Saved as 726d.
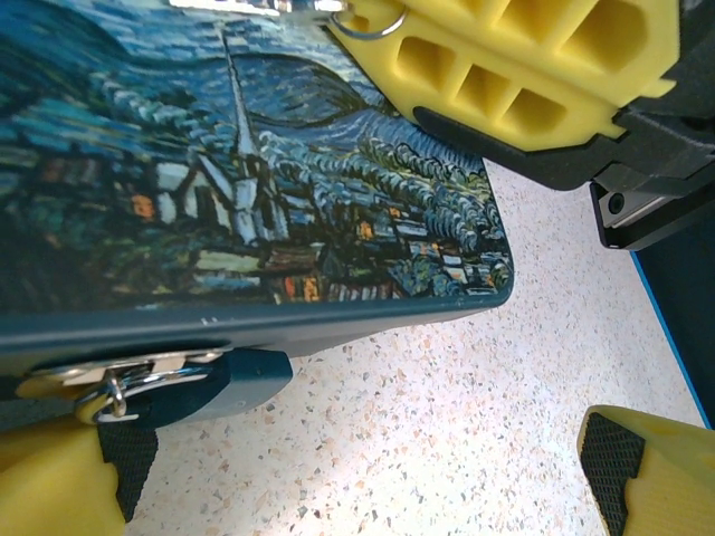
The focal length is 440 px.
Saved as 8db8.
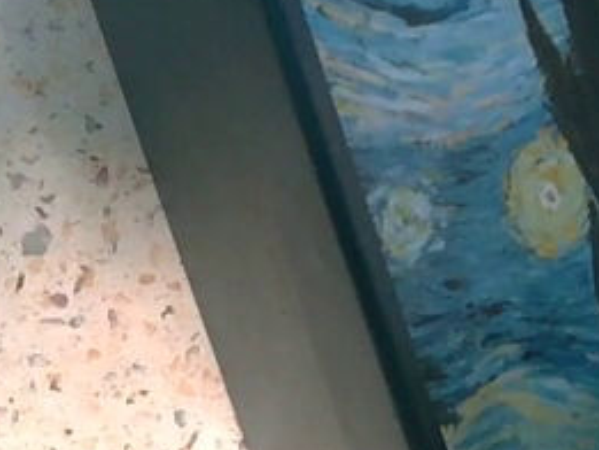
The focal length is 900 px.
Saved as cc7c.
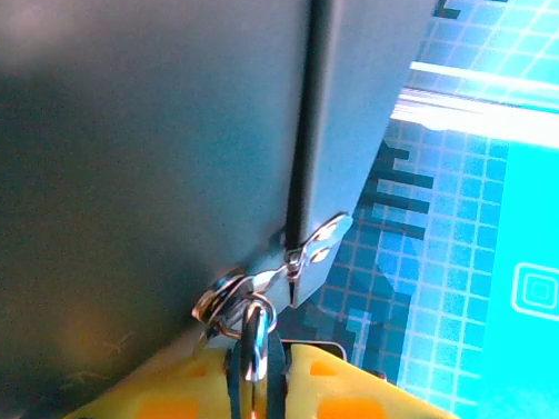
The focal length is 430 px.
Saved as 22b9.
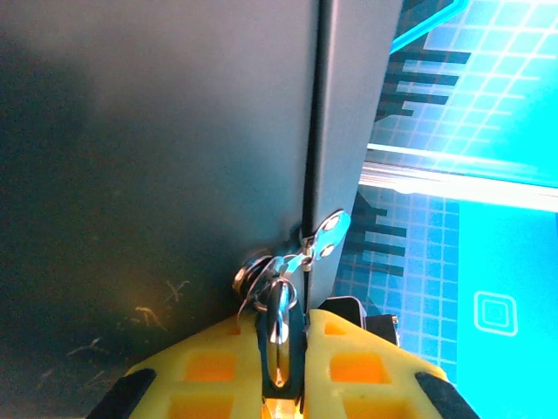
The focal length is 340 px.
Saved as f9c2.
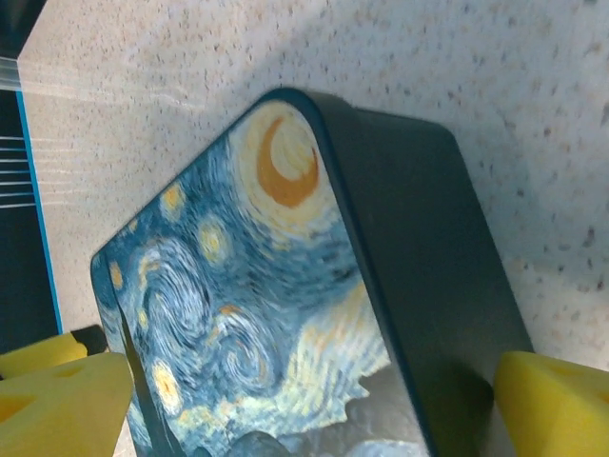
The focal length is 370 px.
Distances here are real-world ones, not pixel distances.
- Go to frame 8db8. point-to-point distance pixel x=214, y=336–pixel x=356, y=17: 7.7 cm.
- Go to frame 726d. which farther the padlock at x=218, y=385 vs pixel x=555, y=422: Pixel x=555, y=422.
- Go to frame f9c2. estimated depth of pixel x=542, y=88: 11.1 cm.
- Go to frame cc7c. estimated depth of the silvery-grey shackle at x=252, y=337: 7.4 cm.
